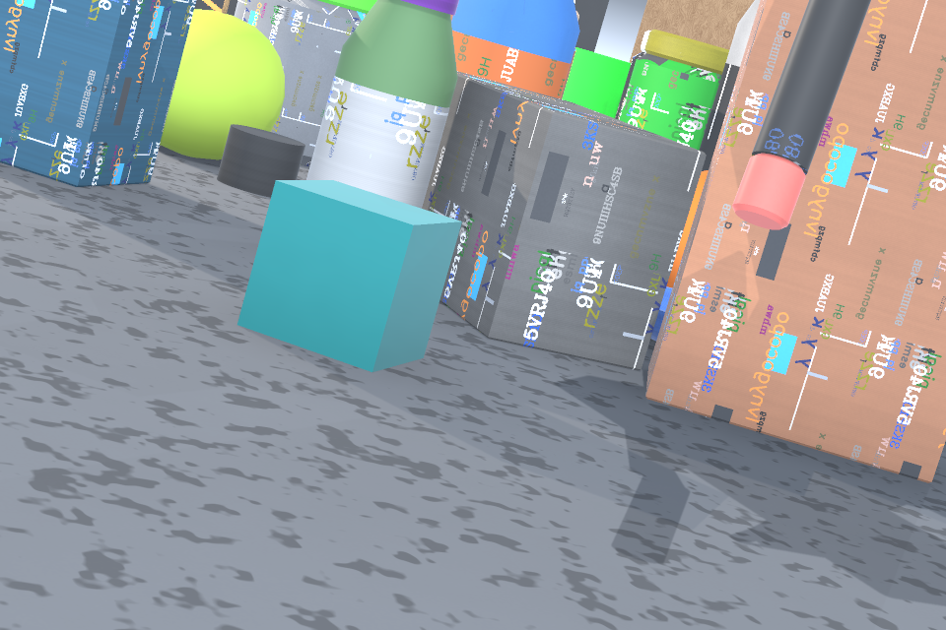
Operator: So how far away from us is the cube at 348,273 in this picture? Tell me briefly.
Robot: Looks like 20.8in.
Operator: Quick one: depth of the cylinder at 258,159? Tell me briefly.
Robot: Approximately 32.7in.
Operator: how far away is the box at 559,220 from the camera in this shot
Tell me briefly.
Robot: Looks like 24.9in.
Operator: Can you tell how far the spot at pixel 353,317 is from the camera? Tell me briefly.
Robot: Roughly 20.8in from the viewpoint.
